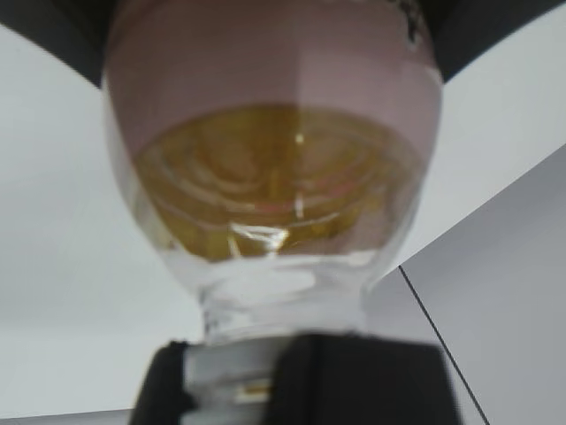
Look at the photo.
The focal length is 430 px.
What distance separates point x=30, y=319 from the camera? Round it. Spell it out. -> thirty-eight centimetres
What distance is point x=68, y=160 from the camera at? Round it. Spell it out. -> twenty-six centimetres
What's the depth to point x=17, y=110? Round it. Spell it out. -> twenty-three centimetres
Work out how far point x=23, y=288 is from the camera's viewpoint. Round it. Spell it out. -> thirty-four centimetres
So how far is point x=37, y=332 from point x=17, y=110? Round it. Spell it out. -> twenty-five centimetres
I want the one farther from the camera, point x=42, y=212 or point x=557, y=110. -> point x=557, y=110
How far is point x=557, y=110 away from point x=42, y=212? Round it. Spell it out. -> forty-two centimetres
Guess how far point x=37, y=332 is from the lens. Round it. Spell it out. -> forty centimetres
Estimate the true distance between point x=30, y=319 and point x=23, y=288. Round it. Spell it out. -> five centimetres
